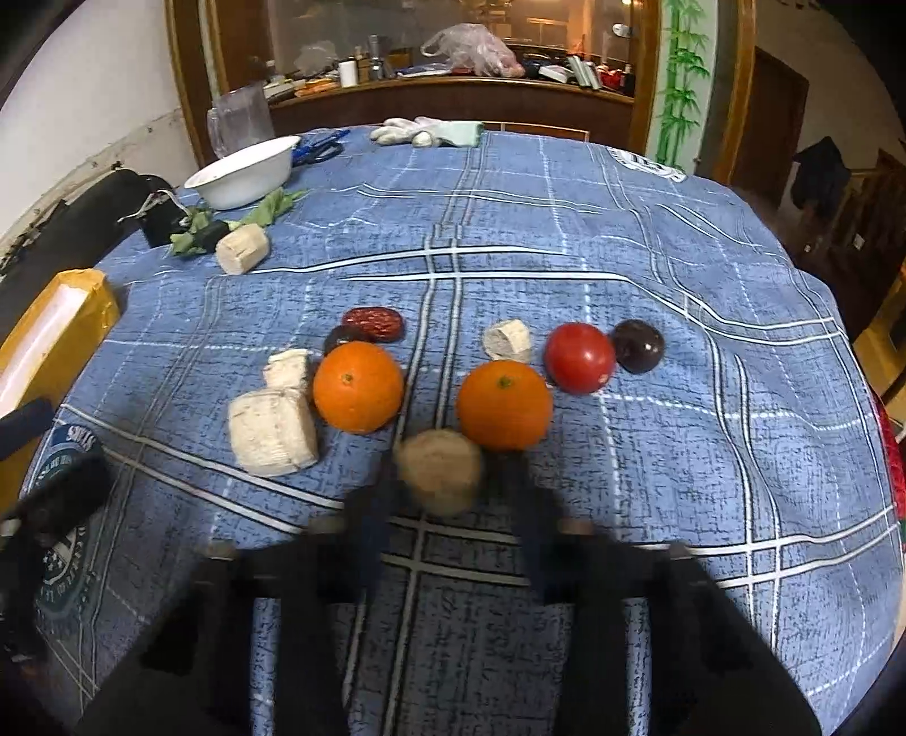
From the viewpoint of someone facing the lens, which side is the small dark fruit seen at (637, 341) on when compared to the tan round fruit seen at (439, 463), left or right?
left
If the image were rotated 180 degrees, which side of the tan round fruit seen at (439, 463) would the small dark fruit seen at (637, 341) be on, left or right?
left
